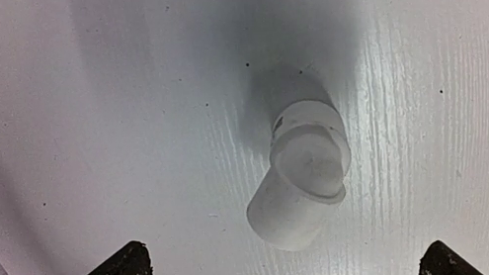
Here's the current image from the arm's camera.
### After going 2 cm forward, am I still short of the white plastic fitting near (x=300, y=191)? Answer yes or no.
Yes.

